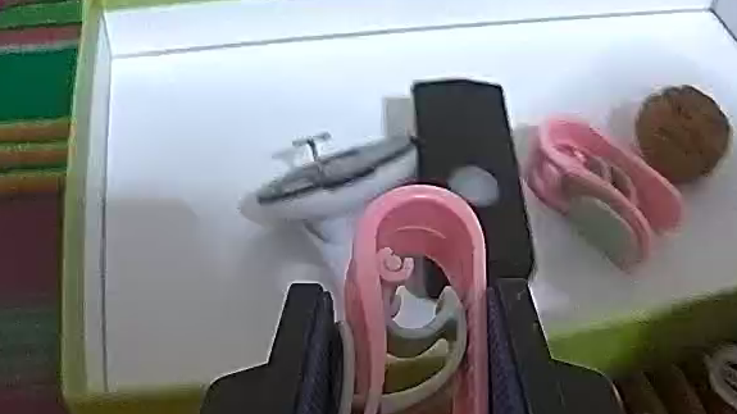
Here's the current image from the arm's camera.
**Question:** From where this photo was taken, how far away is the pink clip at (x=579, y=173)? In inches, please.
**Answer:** About 8 in

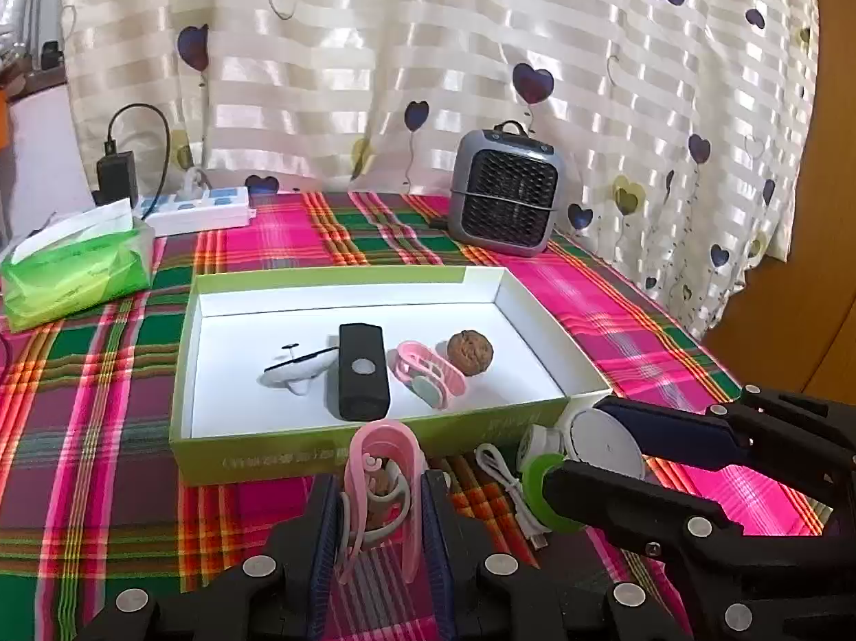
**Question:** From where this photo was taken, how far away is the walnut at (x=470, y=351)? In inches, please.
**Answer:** About 10 in

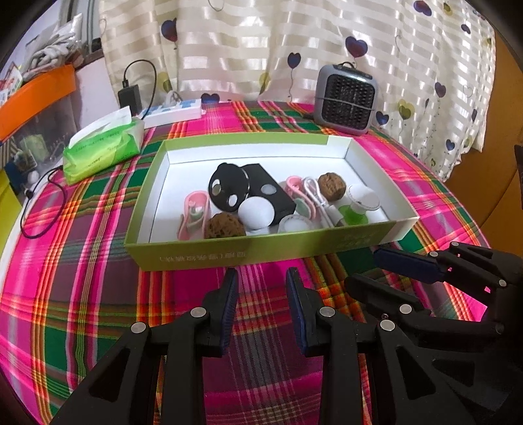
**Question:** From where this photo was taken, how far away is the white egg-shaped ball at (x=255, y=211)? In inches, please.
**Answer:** About 6 in

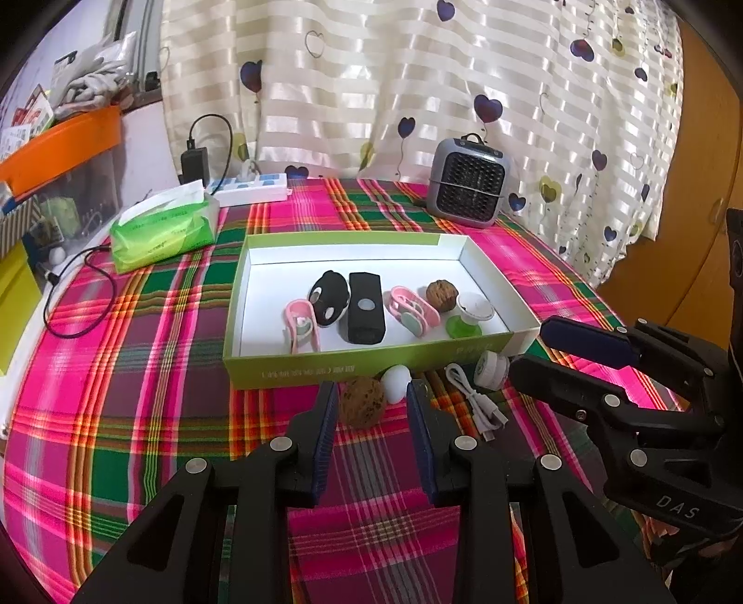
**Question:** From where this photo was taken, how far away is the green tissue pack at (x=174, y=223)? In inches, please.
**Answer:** About 10 in

